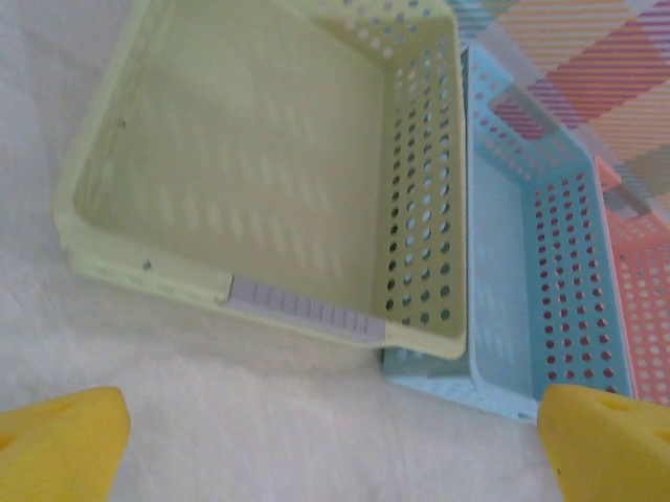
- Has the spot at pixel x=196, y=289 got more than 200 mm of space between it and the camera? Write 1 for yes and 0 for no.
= 0
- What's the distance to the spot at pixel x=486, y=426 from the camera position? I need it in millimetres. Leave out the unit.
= 342
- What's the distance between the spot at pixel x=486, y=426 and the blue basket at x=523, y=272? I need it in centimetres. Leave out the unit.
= 17.7
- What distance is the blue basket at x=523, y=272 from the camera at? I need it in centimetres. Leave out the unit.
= 44.0
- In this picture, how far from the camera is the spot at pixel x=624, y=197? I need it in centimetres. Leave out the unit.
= 49.1
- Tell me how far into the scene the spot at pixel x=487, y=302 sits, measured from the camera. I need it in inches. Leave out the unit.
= 15.3
